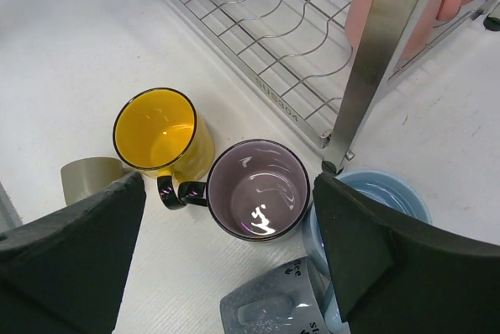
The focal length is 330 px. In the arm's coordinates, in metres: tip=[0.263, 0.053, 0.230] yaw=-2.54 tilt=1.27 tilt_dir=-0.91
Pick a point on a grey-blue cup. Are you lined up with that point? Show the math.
Grey-blue cup: at (284, 304)
Spot straight below the gripper: (270, 233)
Error right in the picture ≈ 0.014 m
Error up in the picture ≈ -0.062 m
Picture right, in the arm's axes = (cos(yaw), sin(yaw)) = (cos(-2.54), sin(-2.54)) = (-0.824, -0.566)
Picture up, in the arm's axes = (-sin(yaw), cos(yaw)) = (0.566, -0.824)
Move = error right × picture right + error up × picture up = 0.014 × (-0.824, -0.566) + (-0.062) × (0.566, -0.824) = (-0.047, 0.043) m
Goal = tip + move = (0.263, 0.053) + (-0.047, 0.043) = (0.216, 0.096) m
Length of the move = √((-0.047)² + 0.043²) = 0.064 m
Lined up (within 0.02 m)? 0.064 ≥ 0.02, so no
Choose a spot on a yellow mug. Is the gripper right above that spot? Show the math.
Yellow mug: at (162, 139)
Spot straight below the gripper: (270, 233)
Error right in the picture ≈ -0.128 m
Error up in the picture ≈ 0.114 m
Picture right, in the arm's axes = (cos(yaw), sin(yaw)) = (cos(-2.54), sin(-2.54)) = (-0.824, -0.566)
Picture up, in the arm's axes = (-sin(yaw), cos(yaw)) = (0.566, -0.824)
Move = error right × picture right + error up × picture up = -0.128 × (-0.824, -0.566) + 0.114 × (0.566, -0.824) = (0.170, -0.021) m
Goal = tip + move = (0.263, 0.053) + (0.170, -0.021) = (0.433, 0.032) m
Length of the move = √(0.170² + (-0.021)²) = 0.171 m
Lined up (within 0.02 m)? 0.171 ≥ 0.02, so no
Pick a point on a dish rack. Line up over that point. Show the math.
Dish rack: at (273, 9)
Spot straight below the gripper: (270, 233)
Error right in the picture ≈ 0.017 m
Error up in the picture ≈ 0.300 m
Picture right, in the arm's axes = (cos(yaw), sin(yaw)) = (cos(-2.54), sin(-2.54)) = (-0.824, -0.566)
Picture up, in the arm's axes = (-sin(yaw), cos(yaw)) = (0.566, -0.824)
Move = error right × picture right + error up × picture up = 0.017 × (-0.824, -0.566) + 0.300 × (0.566, -0.824) = (0.156, -0.257) m
Goal = tip + move = (0.263, 0.053) + (0.156, -0.257) = (0.419, -0.204) m
Length of the move = √(0.156² + (-0.257)²) = 0.301 m
Lined up before the move (within 0.02 m)? 0.301 ≥ 0.02, so no
